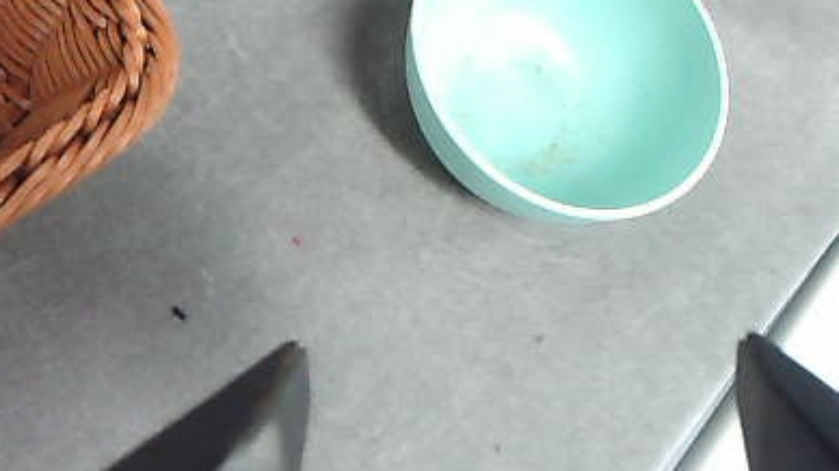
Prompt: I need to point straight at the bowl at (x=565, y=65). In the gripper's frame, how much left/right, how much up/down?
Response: You'd move 1.5 cm to the right and 4.5 cm down.

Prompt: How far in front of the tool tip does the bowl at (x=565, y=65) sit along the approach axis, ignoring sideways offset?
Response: About 28.3 cm, forward only.

